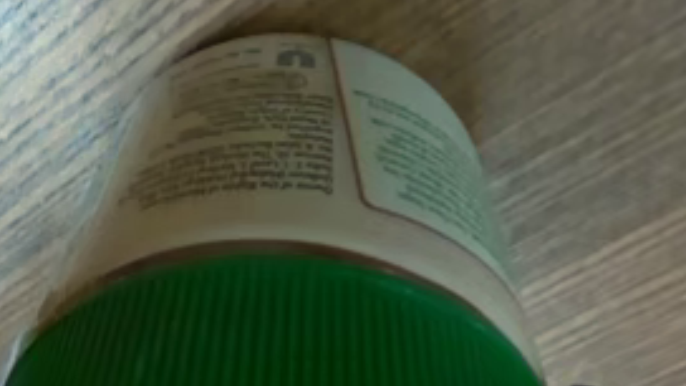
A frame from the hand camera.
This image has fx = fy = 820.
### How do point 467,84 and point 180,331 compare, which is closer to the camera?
point 180,331

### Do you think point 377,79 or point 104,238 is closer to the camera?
point 104,238

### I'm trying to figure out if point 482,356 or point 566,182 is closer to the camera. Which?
point 482,356

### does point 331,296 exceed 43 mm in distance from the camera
Yes.

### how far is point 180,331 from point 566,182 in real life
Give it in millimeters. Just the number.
98

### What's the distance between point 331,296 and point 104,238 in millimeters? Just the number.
29

